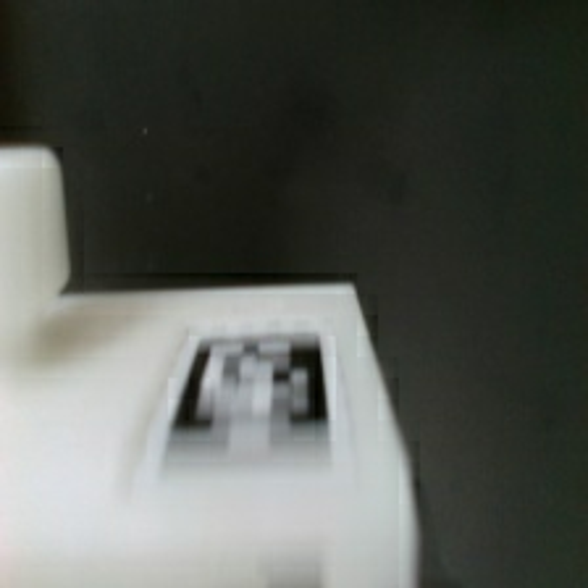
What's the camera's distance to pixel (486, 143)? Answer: 0.126 m
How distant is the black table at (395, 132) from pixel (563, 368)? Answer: 0.074 m
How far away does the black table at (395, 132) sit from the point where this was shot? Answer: 0.125 m
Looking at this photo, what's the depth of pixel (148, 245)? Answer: 0.130 m
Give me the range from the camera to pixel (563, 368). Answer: 0.139 m
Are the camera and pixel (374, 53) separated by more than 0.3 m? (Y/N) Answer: N
